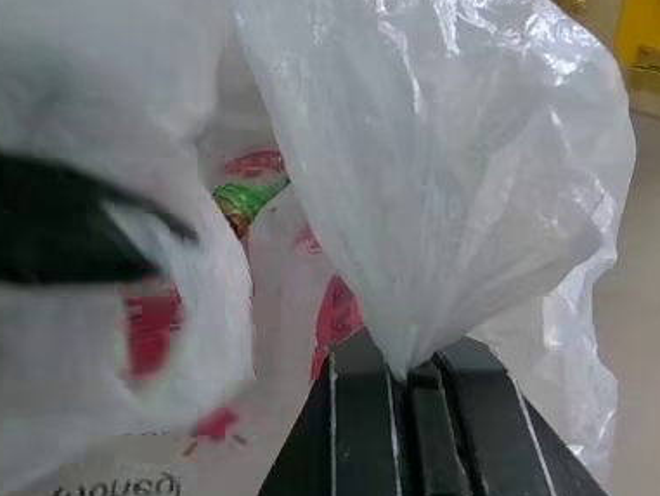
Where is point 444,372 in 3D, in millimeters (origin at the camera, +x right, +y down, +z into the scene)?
(13, 14, 78)

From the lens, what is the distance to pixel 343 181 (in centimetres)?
9.1

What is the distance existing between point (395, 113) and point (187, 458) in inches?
6.88

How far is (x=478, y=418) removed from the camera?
68 millimetres

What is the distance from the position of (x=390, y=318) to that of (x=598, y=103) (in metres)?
0.051

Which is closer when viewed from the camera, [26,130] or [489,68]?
[489,68]

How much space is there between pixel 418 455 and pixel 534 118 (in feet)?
0.172

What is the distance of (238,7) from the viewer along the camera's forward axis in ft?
0.366

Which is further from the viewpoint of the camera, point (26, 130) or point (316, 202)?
point (26, 130)

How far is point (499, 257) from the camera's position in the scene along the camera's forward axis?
8.5 cm

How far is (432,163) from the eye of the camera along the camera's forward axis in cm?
8.9

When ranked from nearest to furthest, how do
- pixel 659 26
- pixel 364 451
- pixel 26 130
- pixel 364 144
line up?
pixel 364 451
pixel 364 144
pixel 26 130
pixel 659 26

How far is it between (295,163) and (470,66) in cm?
2.9

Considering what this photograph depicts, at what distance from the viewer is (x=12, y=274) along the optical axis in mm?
173

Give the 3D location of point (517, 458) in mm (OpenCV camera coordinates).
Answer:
(18, 20, 64)

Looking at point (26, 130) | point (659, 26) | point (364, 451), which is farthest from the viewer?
point (659, 26)

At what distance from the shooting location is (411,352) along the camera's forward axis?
79 millimetres

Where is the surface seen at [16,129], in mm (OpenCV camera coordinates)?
(-92, -34, 201)

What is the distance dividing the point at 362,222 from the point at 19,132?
0.496 feet

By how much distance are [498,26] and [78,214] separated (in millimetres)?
120

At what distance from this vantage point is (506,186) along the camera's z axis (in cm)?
8.9

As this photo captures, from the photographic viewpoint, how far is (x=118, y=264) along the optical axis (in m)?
0.179
